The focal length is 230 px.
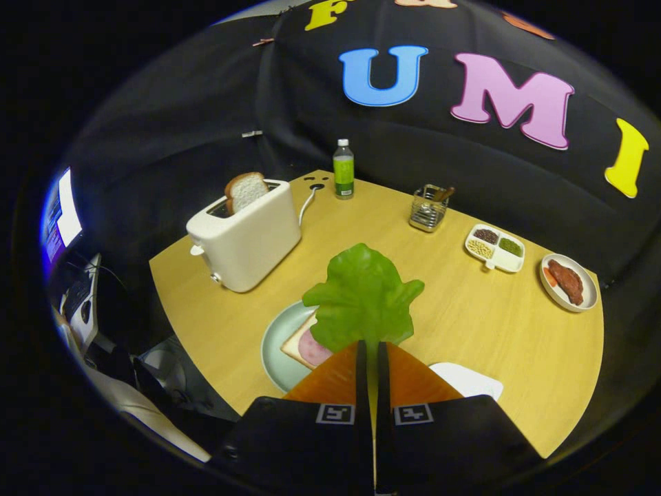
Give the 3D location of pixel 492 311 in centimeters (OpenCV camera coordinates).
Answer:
(29.0, 13.3, 31.8)

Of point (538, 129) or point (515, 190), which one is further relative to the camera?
point (515, 190)

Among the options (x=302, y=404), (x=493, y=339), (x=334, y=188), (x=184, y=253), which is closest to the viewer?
(x=302, y=404)

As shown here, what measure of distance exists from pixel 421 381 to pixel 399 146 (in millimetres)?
755

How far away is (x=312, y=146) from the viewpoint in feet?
3.001

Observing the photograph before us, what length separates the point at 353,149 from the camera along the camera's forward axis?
781 millimetres

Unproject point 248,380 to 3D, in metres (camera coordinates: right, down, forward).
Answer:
(-0.141, 0.230, 0.279)

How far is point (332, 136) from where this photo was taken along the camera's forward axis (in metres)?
0.808

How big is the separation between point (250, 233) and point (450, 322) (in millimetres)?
389

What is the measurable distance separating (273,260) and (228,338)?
0.663 ft

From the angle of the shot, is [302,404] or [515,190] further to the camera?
[515,190]

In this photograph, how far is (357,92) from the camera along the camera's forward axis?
611 millimetres

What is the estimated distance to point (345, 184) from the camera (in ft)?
2.165

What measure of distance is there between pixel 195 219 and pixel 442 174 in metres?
0.678

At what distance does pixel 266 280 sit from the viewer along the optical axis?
445 millimetres

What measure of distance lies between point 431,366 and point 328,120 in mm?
944

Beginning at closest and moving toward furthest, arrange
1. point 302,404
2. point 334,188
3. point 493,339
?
point 302,404 → point 493,339 → point 334,188

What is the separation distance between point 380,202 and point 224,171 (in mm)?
782

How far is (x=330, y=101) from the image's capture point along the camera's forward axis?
0.699 m

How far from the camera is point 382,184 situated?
796 mm

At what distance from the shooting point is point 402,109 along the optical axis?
1.827 feet

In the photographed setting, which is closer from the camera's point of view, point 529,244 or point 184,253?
point 529,244

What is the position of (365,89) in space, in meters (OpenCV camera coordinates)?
(0.079, -0.624, 0.585)
